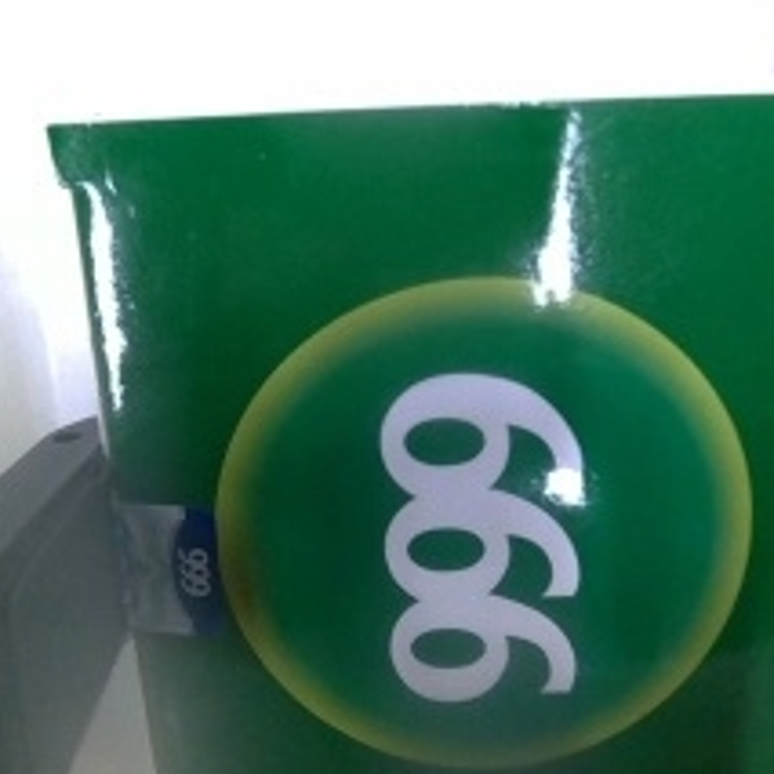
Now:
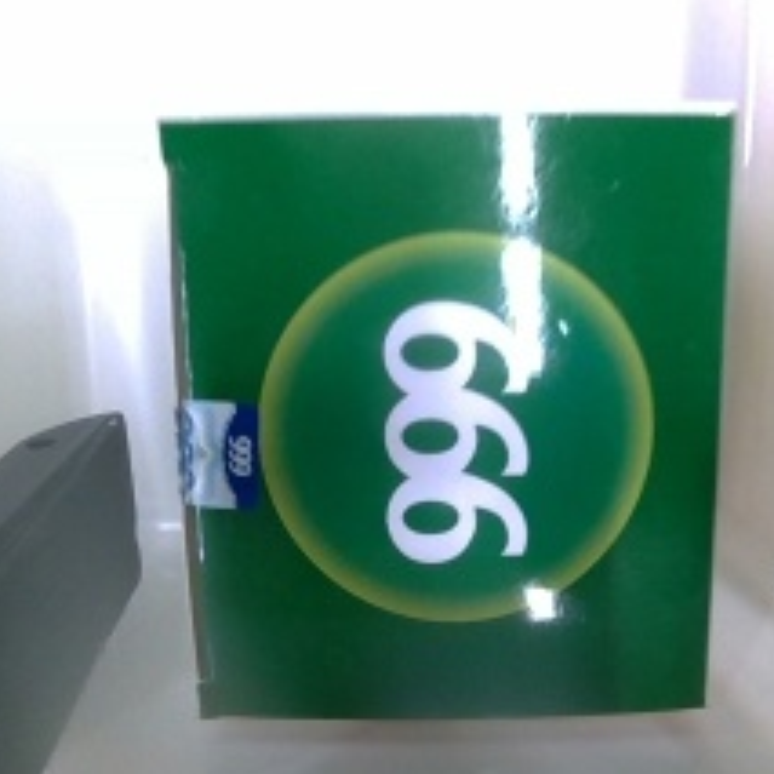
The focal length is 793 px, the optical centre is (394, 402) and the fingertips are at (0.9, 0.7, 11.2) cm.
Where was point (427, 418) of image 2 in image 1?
[443, 527]
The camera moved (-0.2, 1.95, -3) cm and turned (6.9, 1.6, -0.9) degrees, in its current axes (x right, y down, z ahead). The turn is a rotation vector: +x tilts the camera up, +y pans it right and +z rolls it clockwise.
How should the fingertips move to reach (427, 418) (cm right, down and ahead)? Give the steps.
Same point in image 1: (443, 527)
Lens distortion: small
Without the rotation = (443, 527) rotated by (-6.9, -1.6, 0.9) degrees = (419, 628)
Parallax in y = 628 - 418 = 210 px
Pixels from centre = 628 - 402 = 226 px
Depth = (focal length · move down - pixels from centre · move ahead) / parallax = (793 · 1.95 - 226 · (-3)) / 210 = (1546.35 - (-678)) / 210 = 2224.35 / 210 = 10.6 cm
Right of the camera = (x - centre x) · depth / focal length = (427 - 394) · 10.6 / 793 = 0.4 cm
Down from the camera = (y - centre y) · depth / focal length = (418 - 402) · 10.6 / 793 = 0.2 cm
Offset = (right, down, depth) - fingertips = (0.4, 0.2, 10.6) - (0.9, 0.7, 11.2) = (-0.5, -0.5, -0.6) cm
Between the fingers? yes
